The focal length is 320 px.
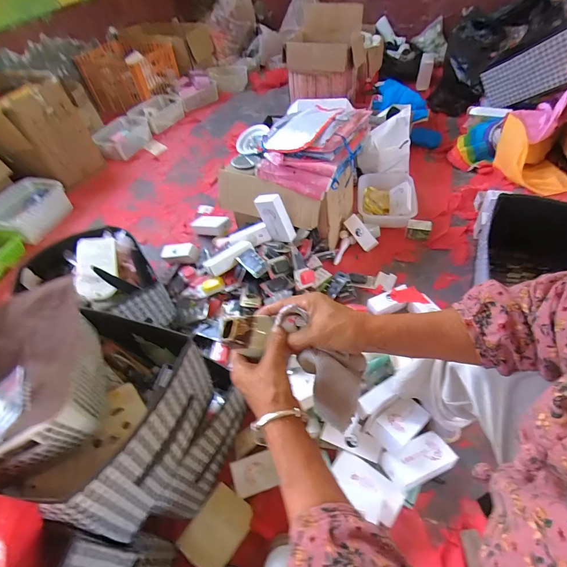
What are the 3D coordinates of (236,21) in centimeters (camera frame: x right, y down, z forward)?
(-28.2, -162.8, 217.9)

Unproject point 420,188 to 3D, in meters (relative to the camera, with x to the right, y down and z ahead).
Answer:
(0.557, -0.373, 1.285)

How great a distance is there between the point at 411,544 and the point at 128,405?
2.068ft

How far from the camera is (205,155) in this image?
1724mm

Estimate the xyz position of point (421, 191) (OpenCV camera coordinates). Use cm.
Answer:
(55.4, -36.1, 127.4)

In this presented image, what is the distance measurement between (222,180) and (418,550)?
1103 millimetres

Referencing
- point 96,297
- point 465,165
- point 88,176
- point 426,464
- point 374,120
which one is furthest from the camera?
point 88,176

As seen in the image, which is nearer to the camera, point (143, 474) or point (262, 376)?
point (262, 376)

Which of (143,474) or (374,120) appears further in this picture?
(374,120)

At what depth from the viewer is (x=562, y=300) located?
0.271 metres

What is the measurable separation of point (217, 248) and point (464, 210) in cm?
95.9

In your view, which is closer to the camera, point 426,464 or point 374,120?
point 426,464

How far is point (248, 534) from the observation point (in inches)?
25.48

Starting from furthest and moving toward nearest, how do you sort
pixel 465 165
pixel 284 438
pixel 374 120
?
pixel 465 165
pixel 374 120
pixel 284 438

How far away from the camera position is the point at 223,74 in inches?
83.85

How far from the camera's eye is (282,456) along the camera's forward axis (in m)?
0.281

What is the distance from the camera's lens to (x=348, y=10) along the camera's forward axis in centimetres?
164.4

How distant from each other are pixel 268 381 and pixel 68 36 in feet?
7.947

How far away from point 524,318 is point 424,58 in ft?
7.890

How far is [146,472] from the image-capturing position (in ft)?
1.601

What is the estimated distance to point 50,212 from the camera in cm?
145.2

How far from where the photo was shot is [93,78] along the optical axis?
208.6 centimetres

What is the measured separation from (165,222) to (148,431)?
3.604ft
